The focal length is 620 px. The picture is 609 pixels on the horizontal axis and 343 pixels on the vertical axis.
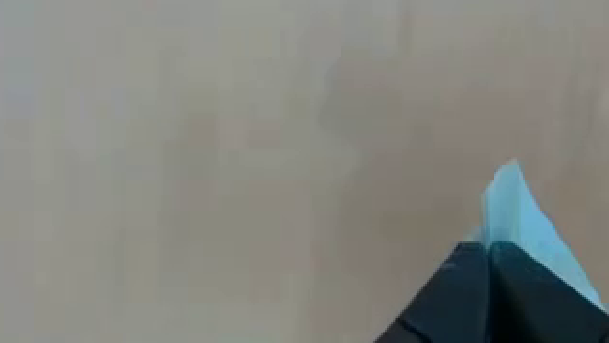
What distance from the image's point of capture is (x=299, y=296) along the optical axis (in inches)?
6.04

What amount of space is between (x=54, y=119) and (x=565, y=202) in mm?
124

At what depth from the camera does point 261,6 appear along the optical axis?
0.151m

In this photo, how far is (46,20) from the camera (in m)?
0.157

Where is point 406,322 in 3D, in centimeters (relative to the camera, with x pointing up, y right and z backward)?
(-1.8, 1.2, -7.3)

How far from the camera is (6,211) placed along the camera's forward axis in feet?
0.529

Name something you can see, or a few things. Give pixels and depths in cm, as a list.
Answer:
- sachet [512,211]: 14.5 cm

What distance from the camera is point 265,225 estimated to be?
0.503ft

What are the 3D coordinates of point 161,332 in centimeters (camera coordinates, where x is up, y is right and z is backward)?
(-3.9, -3.4, -15.8)

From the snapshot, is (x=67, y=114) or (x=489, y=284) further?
(x=67, y=114)

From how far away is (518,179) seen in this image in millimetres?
145

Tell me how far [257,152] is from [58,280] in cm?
5.7

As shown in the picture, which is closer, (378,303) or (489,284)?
(489,284)

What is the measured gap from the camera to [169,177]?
15.6cm

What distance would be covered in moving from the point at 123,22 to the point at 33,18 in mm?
21

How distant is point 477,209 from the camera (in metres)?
0.146
